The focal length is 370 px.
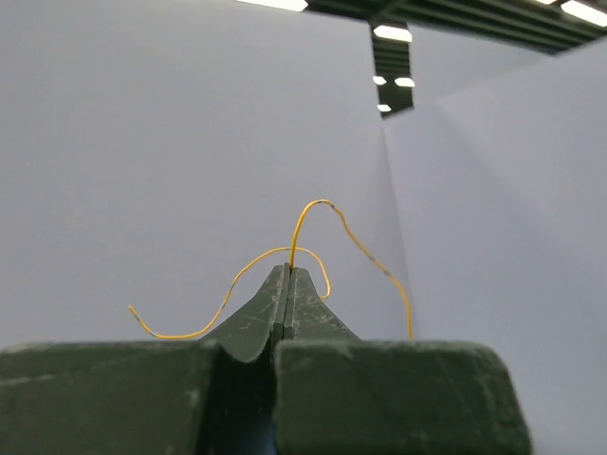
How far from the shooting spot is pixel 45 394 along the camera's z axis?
0.103 feet

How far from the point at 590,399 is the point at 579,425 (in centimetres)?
7.2

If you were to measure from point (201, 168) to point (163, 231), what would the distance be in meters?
0.16

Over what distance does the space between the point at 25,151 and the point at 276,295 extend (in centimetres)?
71.7

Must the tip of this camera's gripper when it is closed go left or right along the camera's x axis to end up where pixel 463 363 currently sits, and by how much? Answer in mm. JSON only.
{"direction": "right", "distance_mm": 20}

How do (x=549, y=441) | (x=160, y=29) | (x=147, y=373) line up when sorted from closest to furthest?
(x=147, y=373), (x=160, y=29), (x=549, y=441)

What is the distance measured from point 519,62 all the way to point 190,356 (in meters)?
1.62

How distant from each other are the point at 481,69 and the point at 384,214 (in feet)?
1.96

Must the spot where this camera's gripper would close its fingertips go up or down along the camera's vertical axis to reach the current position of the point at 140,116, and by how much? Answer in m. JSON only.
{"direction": "up", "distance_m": 0.248}

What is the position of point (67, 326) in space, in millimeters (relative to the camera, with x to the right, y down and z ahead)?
(-414, 163, 638)

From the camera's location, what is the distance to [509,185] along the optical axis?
2.776ft

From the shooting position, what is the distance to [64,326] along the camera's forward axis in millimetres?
636

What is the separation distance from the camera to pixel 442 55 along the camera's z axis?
3.622ft

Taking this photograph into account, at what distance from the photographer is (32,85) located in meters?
0.64

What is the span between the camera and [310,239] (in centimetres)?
93.4

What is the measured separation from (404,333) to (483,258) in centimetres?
33.1

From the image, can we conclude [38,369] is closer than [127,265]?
Yes

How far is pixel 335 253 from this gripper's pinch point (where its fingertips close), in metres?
0.83

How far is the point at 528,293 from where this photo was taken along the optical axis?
2.794 feet

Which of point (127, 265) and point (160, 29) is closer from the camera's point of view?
point (127, 265)

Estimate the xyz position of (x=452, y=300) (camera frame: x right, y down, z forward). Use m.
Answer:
(0.403, 0.187, 1.017)

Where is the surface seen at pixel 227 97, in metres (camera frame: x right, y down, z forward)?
(-0.178, -0.306, 0.834)

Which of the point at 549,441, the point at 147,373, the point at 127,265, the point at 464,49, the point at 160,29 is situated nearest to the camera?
the point at 147,373

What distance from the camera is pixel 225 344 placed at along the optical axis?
74 millimetres

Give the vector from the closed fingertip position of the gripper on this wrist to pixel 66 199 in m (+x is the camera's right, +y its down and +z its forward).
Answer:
(-0.419, -0.075, 0.503)

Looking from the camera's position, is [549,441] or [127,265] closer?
[127,265]

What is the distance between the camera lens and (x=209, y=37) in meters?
0.82
